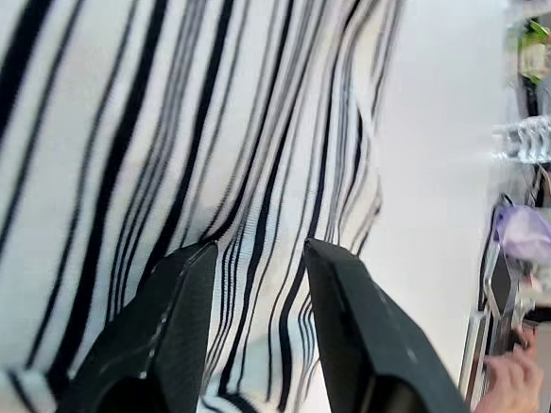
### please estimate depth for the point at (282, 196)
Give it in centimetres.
11.7 centimeters

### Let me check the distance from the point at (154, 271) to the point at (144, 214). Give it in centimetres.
1.9 centimeters

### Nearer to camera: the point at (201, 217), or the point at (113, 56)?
the point at (113, 56)

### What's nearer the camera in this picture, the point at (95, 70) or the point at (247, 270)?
the point at (95, 70)

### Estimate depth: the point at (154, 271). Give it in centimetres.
7.0 centimeters

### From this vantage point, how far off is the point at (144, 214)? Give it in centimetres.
8.0 centimeters

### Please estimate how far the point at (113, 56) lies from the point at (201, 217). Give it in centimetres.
4.8 centimeters

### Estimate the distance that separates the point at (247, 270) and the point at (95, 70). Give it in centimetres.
7.8 centimeters

